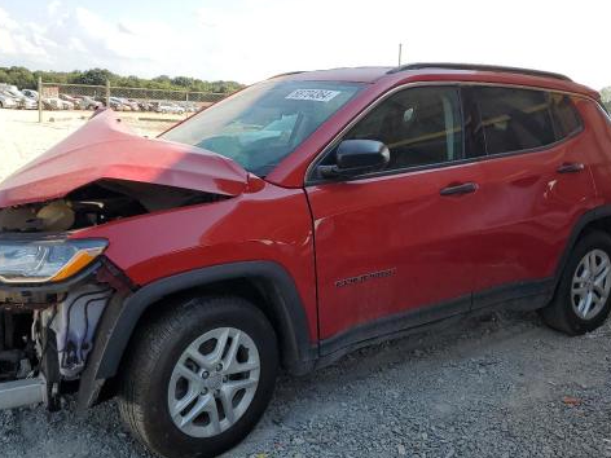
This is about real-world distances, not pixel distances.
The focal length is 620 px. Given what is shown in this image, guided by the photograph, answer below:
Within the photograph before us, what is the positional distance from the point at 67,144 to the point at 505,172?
8.35 feet

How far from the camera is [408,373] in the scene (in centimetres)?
385

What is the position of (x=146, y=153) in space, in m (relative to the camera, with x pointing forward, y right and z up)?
(2.84, -0.73, 0.35)

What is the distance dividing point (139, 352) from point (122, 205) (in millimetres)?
714

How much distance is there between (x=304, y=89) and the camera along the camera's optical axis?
3.72 meters

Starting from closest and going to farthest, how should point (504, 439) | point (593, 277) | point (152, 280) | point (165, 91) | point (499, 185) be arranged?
point (152, 280) < point (504, 439) < point (499, 185) < point (593, 277) < point (165, 91)

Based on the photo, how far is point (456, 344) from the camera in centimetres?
434

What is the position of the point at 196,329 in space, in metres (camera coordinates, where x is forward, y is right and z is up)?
(2.67, -0.48, -0.44)

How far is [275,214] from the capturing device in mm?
2902

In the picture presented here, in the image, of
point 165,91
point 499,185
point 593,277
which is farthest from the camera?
point 165,91

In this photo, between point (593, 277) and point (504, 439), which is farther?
point (593, 277)

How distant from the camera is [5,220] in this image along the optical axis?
2907 mm

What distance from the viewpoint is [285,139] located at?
328 cm

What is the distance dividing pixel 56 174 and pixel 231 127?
124 cm

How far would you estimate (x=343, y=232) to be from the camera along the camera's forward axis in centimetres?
310

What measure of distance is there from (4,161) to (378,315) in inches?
481

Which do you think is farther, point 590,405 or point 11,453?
point 590,405

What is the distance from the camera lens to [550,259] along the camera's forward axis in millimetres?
4191

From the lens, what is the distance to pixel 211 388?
9.11 feet

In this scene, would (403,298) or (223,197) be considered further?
(403,298)

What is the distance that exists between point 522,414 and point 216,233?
6.64 ft

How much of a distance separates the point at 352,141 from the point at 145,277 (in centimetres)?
121

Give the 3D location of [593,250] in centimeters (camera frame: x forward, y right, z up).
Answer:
(448, 207, -16)
